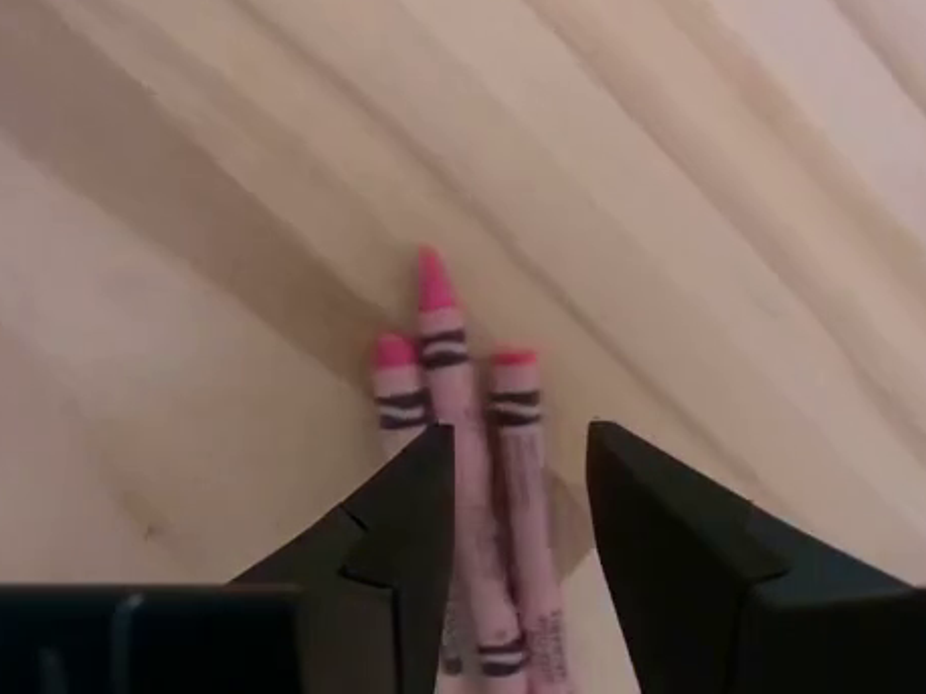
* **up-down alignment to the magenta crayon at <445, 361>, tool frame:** Up: 0.8 cm.
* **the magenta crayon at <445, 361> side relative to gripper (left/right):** Left.
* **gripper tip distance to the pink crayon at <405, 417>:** 2.5 cm.
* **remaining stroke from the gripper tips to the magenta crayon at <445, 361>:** 1.6 cm.
